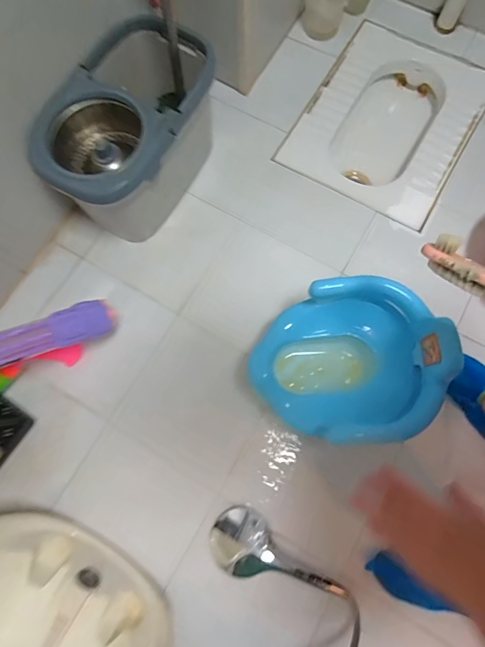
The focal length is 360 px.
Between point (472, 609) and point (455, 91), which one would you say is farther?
point (455, 91)

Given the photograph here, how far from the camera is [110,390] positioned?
2.809ft

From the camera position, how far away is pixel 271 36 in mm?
1057

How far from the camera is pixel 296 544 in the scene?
75.6cm

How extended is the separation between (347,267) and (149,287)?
0.493 m

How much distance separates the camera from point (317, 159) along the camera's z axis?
999mm

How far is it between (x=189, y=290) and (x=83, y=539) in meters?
0.572

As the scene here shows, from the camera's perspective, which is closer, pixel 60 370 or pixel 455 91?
pixel 60 370

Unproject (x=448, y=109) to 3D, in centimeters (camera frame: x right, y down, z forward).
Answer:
(56.7, -58.9, 100.2)

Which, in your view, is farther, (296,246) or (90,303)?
(296,246)

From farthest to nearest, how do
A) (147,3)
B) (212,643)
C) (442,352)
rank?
(147,3) → (212,643) → (442,352)

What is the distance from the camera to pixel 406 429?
23.10 inches

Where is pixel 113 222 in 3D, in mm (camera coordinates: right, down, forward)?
(-328, -257, 927)

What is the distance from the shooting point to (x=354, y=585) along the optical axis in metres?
0.732

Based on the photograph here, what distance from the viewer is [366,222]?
938 mm

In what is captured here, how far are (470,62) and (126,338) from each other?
1215mm

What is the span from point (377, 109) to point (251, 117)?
49.6cm

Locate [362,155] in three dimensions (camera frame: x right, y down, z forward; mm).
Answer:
(469, -655, 1418)

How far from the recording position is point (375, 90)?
114.7 centimetres

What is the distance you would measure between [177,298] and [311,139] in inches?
22.95

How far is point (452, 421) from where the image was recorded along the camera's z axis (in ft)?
2.963

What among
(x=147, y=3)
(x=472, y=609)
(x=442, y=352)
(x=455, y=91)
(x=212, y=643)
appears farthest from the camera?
(x=455, y=91)

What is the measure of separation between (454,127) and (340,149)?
0.488m
